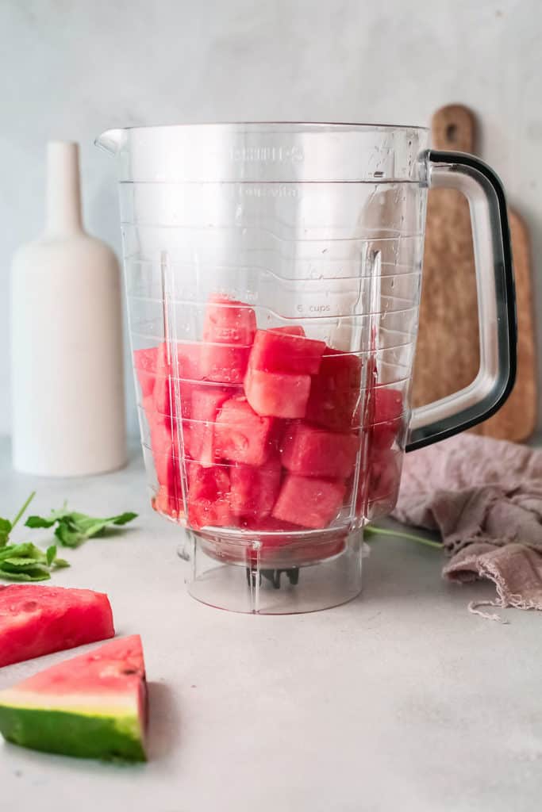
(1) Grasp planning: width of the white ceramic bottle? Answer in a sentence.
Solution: To fit around the white ceramic bottle, the fingers should spread 71 mm.
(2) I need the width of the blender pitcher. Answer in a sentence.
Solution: To fit around the blender pitcher, the fingers should spread 179 mm.
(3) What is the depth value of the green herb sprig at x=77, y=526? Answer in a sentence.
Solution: The z-distance from the camera to the green herb sprig at x=77, y=526 is 873 mm.
